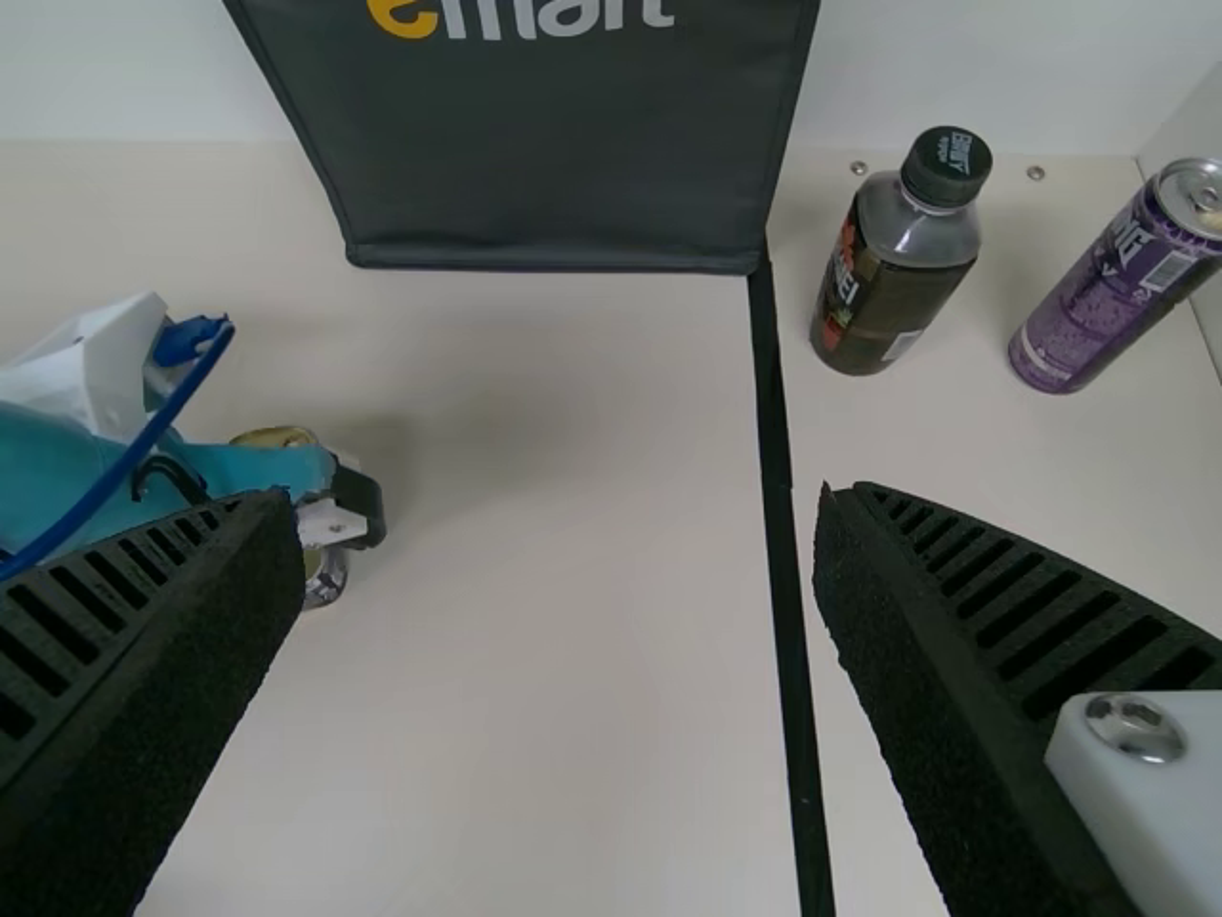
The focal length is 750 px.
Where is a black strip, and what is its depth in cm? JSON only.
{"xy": [766, 344], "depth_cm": 52.2}
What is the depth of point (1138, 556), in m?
0.463
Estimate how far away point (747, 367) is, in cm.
51.4
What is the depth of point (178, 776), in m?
0.079
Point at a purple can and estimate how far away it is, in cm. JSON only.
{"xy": [1156, 253], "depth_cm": 39.0}
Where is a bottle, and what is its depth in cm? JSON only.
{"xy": [905, 249], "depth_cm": 40.1}
